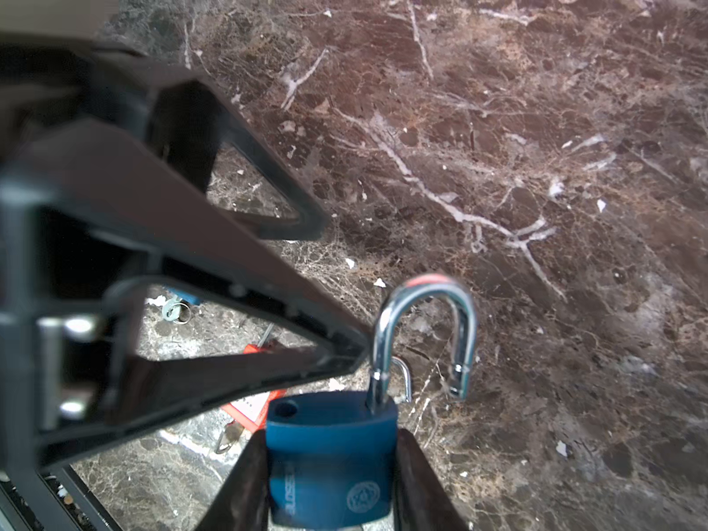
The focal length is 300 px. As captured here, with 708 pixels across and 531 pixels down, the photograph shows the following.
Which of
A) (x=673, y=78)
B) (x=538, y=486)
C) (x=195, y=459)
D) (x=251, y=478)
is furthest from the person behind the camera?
(x=673, y=78)

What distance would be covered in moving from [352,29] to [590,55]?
20.0 cm

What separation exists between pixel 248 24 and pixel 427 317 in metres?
0.332

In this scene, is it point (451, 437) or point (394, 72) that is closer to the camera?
point (451, 437)

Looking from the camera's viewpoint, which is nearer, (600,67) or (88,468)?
(88,468)

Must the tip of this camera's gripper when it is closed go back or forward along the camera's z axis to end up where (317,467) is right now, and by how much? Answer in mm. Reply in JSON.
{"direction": "back", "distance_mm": 17}

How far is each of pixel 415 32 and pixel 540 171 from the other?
0.163 metres

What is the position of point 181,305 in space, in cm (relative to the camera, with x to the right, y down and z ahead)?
(-14.8, 3.2, 24.0)

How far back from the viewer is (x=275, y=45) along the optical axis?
11.87 inches

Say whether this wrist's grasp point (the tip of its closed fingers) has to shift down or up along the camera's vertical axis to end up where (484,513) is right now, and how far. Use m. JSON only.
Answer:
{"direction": "down", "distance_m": 0.092}

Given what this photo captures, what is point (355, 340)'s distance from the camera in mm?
80

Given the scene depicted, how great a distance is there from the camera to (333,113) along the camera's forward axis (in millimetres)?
274

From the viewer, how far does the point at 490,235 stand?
0.232 m

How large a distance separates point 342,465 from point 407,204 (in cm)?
19.9

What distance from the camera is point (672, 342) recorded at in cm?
20.4

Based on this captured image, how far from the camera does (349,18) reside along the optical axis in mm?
298

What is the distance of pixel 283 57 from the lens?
296 millimetres

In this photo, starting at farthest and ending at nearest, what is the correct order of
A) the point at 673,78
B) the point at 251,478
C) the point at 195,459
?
the point at 673,78 → the point at 195,459 → the point at 251,478

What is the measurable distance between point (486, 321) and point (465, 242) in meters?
0.056

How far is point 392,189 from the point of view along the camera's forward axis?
0.819ft

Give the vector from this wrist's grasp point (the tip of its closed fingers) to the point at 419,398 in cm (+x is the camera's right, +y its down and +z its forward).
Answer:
(5.4, 3.3, 11.7)

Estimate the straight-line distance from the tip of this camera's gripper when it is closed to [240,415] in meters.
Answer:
0.133

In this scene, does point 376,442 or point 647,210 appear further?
point 647,210

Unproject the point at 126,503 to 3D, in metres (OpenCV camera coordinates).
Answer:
(-0.177, 0.173, 0.209)

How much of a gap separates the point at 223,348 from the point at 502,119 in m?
0.284

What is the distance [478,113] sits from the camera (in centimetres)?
25.8

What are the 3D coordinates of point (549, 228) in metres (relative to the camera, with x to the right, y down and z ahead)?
(0.139, -0.024, 0.229)
